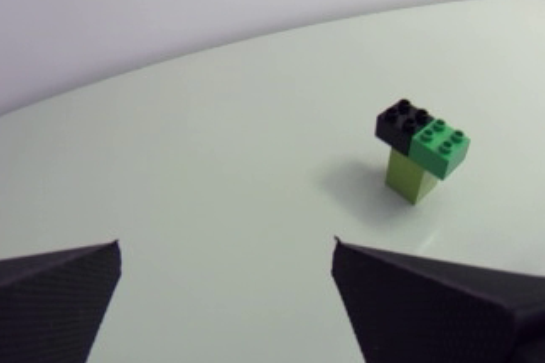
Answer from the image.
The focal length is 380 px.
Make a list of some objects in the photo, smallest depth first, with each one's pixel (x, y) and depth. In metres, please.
- green toy brick: [437, 147]; 0.221 m
- black toy brick: [397, 125]; 0.243 m
- green toy brick: [404, 176]; 0.258 m

